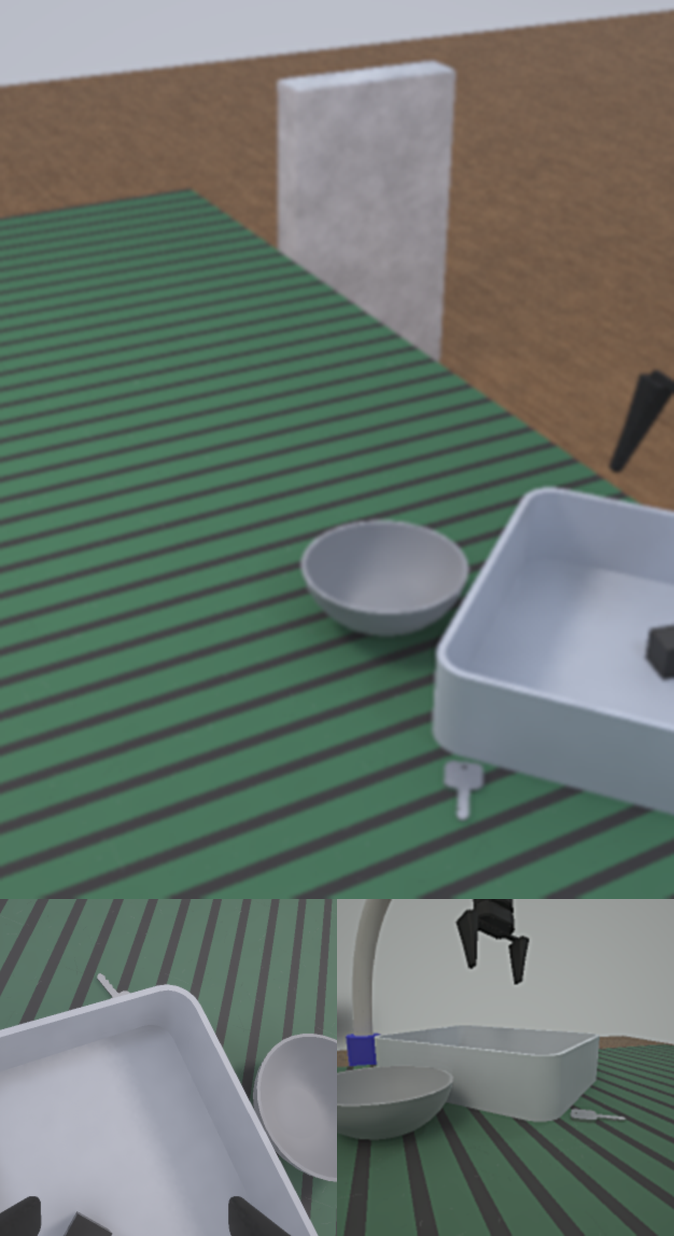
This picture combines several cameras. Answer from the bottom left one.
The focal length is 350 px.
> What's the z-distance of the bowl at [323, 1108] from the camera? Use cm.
37.1cm.
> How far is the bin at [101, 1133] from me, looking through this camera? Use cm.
30.5cm.
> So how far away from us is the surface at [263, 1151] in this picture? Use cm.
27.3cm.
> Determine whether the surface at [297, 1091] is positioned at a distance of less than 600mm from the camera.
Yes.
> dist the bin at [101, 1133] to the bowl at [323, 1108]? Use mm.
228mm.
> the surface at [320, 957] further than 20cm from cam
Yes.
